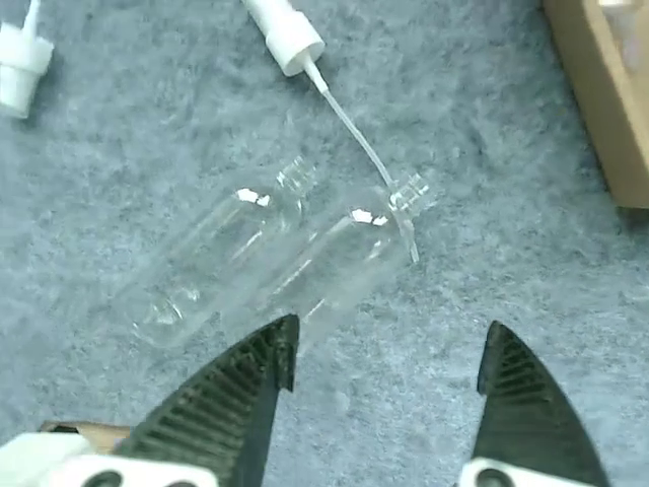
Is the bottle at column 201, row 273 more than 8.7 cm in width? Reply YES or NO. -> NO.
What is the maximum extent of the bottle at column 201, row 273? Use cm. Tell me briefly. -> 13 cm, roughly.
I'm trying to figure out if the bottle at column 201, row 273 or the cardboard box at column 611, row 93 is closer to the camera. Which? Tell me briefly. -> The cardboard box is closer to the camera.
